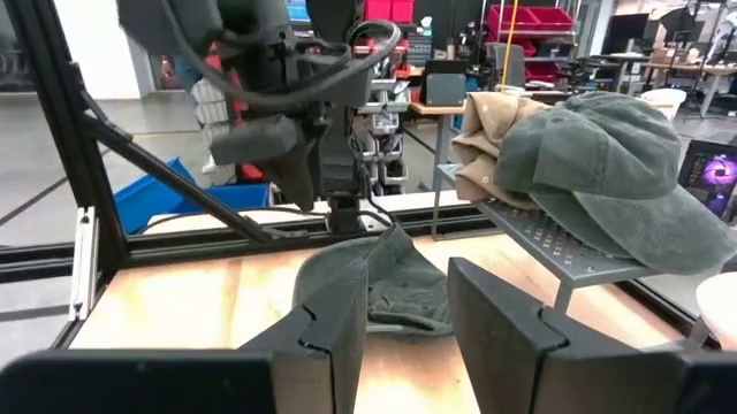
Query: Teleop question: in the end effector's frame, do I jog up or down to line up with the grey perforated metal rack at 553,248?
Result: Down
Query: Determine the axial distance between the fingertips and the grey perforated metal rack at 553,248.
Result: Approximately 24.2 centimeters
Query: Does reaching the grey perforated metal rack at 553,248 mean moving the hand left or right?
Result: Right
